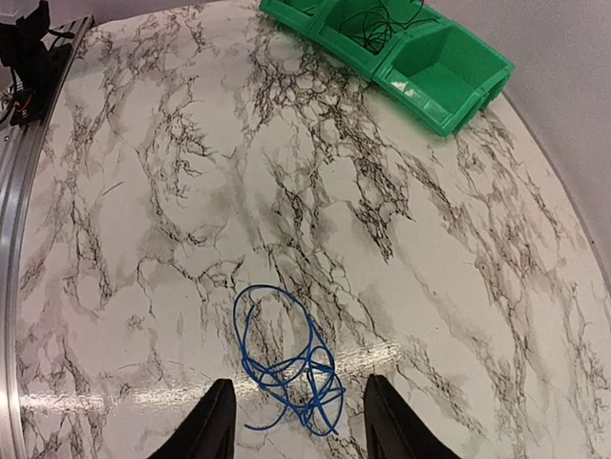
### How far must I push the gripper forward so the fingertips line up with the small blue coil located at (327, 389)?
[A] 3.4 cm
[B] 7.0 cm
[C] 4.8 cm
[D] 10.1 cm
[D]

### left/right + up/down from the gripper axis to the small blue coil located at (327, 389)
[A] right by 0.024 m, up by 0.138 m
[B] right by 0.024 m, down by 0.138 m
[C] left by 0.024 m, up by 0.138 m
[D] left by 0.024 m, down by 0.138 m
[B]

